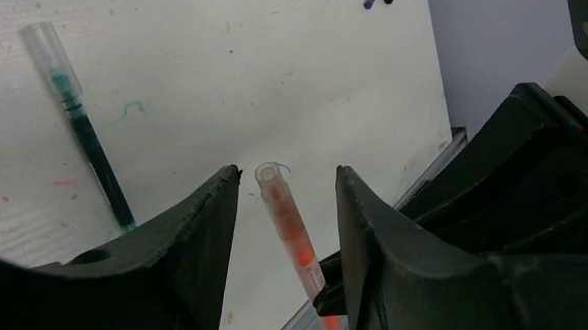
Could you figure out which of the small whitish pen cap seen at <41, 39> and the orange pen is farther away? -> The small whitish pen cap
